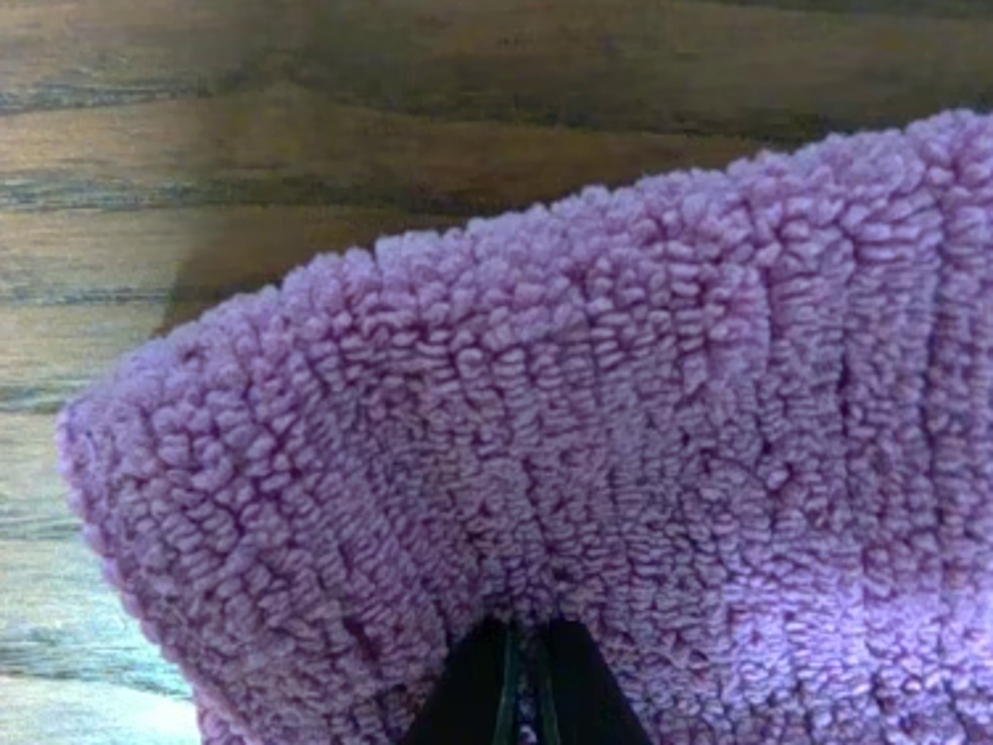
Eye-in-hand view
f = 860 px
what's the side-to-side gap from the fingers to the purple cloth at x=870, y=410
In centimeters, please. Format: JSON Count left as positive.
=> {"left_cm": -3.5}
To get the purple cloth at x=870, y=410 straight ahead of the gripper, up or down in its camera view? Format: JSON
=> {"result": "up"}
